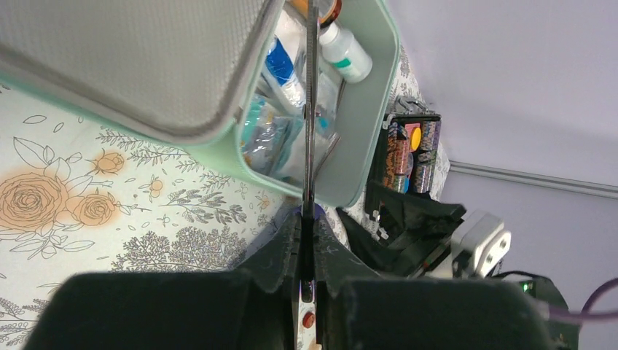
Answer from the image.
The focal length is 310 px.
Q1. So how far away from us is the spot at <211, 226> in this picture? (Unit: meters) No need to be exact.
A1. 0.34

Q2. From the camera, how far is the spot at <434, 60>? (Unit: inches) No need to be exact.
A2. 25

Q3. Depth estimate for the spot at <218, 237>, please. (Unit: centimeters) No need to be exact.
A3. 36

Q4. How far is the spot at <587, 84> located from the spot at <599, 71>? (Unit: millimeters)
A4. 38

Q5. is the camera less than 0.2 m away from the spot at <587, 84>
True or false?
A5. false

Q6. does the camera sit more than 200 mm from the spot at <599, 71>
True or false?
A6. true

